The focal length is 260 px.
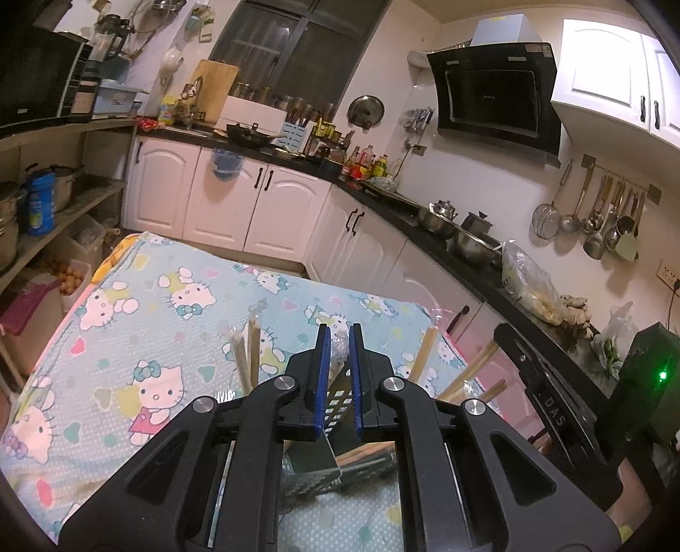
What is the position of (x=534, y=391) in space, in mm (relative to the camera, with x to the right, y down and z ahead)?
(117, 72, 112)

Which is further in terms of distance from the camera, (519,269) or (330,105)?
(330,105)

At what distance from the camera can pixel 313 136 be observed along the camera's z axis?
5.938 ft

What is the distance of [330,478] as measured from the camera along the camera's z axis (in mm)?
161

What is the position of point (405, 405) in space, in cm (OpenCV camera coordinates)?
(1.9, 3.9, 6.8)

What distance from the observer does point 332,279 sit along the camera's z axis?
1.388 meters

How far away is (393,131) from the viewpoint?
1997mm

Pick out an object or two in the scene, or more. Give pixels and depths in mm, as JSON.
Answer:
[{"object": "range hood", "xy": [495, 106], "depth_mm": 978}]

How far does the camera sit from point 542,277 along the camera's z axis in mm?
522

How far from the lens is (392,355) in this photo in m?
0.486

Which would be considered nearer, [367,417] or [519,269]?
[367,417]

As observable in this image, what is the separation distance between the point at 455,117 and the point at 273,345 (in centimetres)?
160.2

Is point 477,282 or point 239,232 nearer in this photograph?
point 477,282

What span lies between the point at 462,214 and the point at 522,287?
3.055 feet

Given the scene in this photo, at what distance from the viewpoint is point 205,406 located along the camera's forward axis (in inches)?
2.48

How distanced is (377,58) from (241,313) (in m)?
2.279

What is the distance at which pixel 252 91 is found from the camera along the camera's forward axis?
1.570 meters

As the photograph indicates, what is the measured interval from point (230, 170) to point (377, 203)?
78.2 cm
